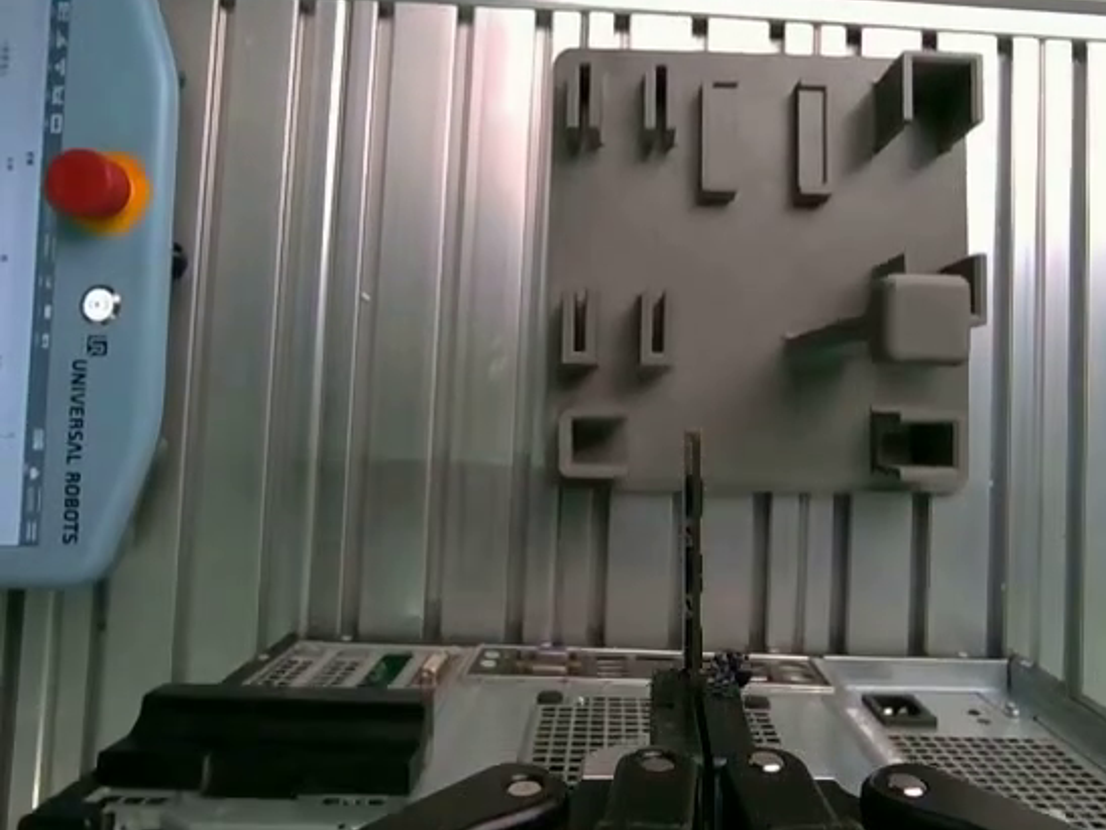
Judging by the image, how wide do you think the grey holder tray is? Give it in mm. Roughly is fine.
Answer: approximately 201 mm
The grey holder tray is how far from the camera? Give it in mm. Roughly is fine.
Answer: approximately 393 mm
